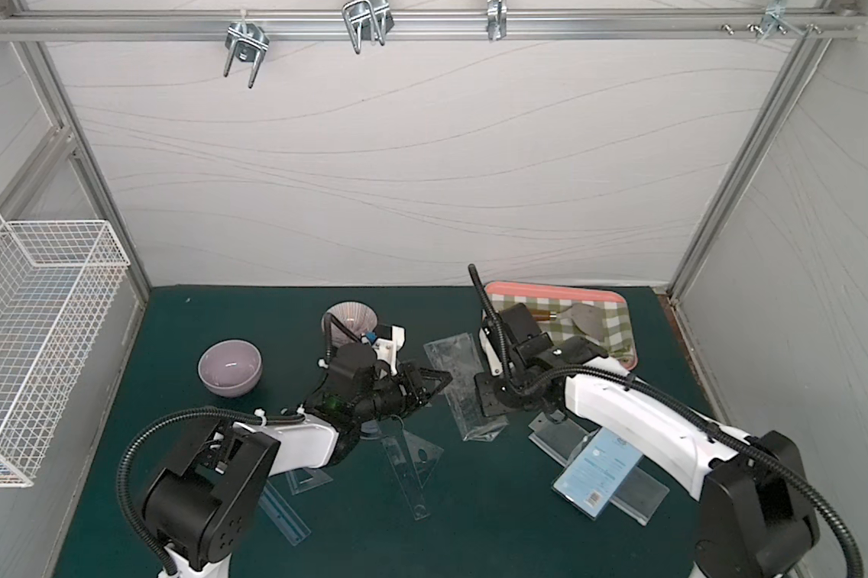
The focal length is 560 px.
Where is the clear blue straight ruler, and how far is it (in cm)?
(283, 518), 90.7 cm
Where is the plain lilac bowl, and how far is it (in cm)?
(227, 367), 106.5 cm
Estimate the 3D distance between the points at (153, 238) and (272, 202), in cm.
26.8
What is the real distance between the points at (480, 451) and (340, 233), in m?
0.515
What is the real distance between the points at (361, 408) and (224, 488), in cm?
28.9
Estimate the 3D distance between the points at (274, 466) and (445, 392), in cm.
40.7
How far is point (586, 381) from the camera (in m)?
0.602
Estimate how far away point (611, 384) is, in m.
0.589
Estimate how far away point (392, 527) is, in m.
0.903
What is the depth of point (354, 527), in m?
0.899
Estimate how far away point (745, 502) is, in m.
0.461
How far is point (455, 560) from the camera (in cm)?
90.3
